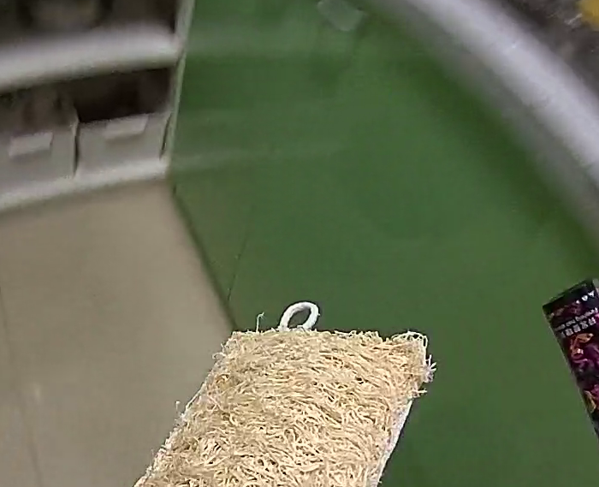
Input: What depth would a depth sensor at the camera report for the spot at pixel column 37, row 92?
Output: about 1146 mm
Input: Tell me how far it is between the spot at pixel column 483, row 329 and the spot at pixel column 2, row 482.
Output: about 855 mm
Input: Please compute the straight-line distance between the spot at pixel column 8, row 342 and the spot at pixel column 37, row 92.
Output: about 618 mm
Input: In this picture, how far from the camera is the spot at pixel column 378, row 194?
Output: about 571 mm
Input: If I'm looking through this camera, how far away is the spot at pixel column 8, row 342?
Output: about 964 mm
